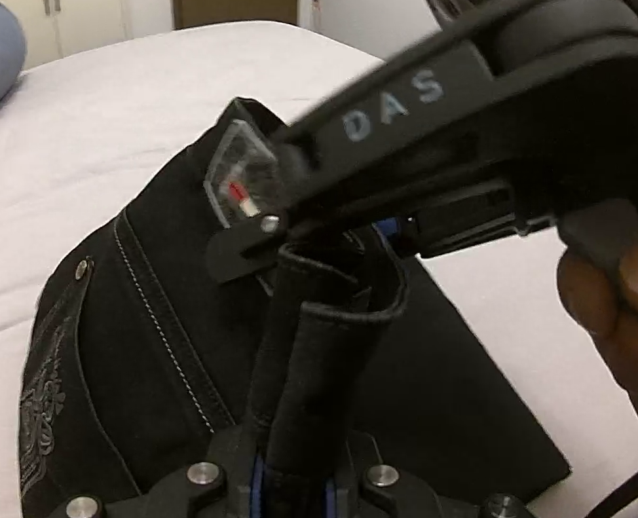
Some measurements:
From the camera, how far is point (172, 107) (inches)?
22.5
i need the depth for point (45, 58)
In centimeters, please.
172.1
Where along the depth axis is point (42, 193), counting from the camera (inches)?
15.1
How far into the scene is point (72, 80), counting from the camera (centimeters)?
81.0
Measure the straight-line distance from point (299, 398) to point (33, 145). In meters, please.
0.654
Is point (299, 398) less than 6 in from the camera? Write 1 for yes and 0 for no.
1
